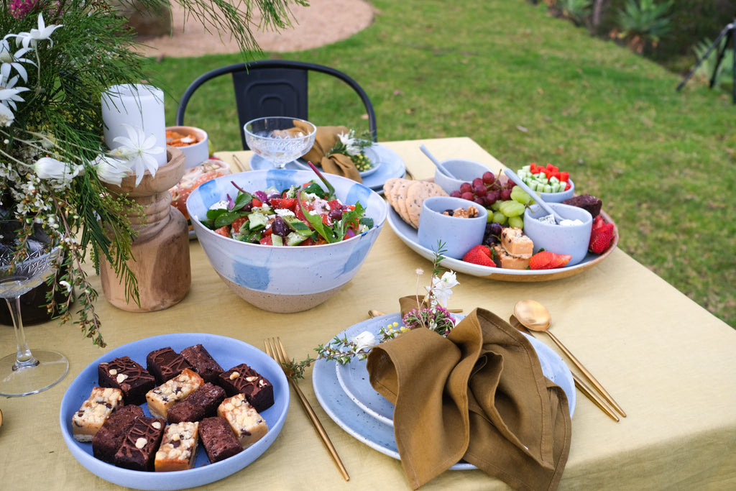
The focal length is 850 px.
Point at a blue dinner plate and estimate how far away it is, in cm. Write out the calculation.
Position in the image: (376, 408)
Edge pixels: (318, 397), (571, 375)
Apparent size = sqrt((571 - 318)^2 + (397 - 375)^2) = 254 px
Physical size ≈ 25.0 cm
Depth = focal length * physical size / apparent size = 850 * 25.0 / 254 = 83.7 cm
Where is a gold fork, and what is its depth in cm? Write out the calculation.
Position in the image: (284, 361)
Edge pixels: (269, 339), (347, 479)
Apparent size = sqrt((347 - 269)^2 + (479 - 339)^2) = 160 px
Physical size ≈ 17.0 cm
Depth = focal length * physical size / apparent size = 850 * 17.0 / 160 = 90.3 cm
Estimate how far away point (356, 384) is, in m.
0.85
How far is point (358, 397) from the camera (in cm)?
83.6
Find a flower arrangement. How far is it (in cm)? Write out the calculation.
Position in the image: (410, 320)
Edge pixels: (296, 377), (459, 283)
Apparent size = sqrt((459 - 296)^2 + (377 - 283)^2) = 188 px
Physical size ≈ 19.4 cm
Depth = focal length * physical size / apparent size = 850 * 19.4 / 188 = 87.7 cm
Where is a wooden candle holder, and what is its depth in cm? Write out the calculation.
Position in the image: (153, 242)
Edge pixels: (146, 311), (167, 147)
Apparent size = sqrt((167 - 146)^2 + (311 - 147)^2) = 165 px
Physical size ≈ 18.7 cm
Depth = focal length * physical size / apparent size = 850 * 18.7 / 165 = 96.3 cm
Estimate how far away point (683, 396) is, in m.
0.90
